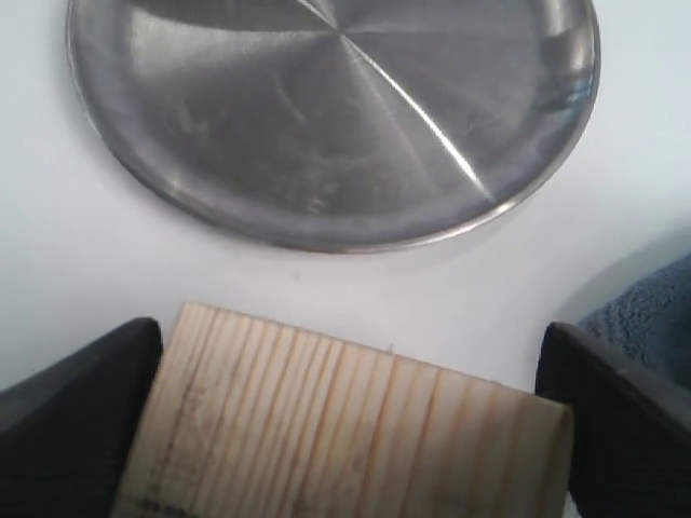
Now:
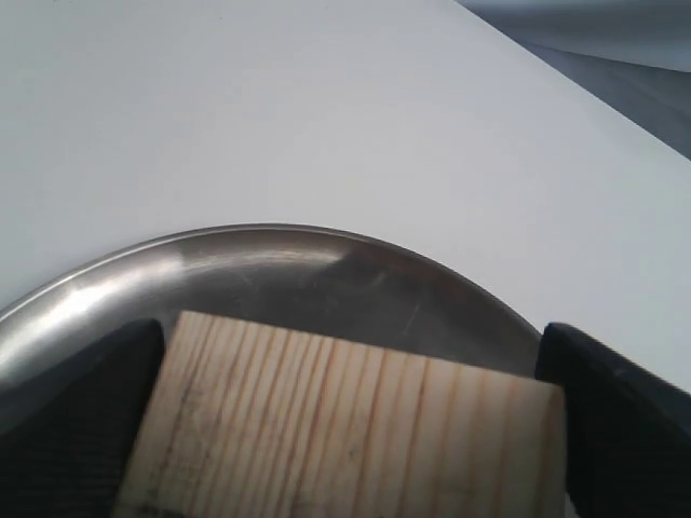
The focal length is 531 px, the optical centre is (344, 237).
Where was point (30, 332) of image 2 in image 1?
out of view
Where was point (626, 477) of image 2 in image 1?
on the gripper
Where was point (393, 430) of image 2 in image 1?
moved
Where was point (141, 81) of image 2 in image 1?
out of view
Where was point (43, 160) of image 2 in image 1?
out of view
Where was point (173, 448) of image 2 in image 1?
moved
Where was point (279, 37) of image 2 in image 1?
out of view
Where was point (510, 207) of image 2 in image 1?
out of view
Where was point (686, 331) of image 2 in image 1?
out of view
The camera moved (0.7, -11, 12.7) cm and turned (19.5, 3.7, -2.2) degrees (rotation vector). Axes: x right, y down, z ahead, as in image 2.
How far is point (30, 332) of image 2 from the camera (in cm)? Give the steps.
Same point in image 1: out of view, so can't triangulate
Depth: about 20.7 cm
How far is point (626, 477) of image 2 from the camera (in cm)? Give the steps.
Same point in image 1: it moves with the camera, so can't triangulate
Depth: about 8.7 cm
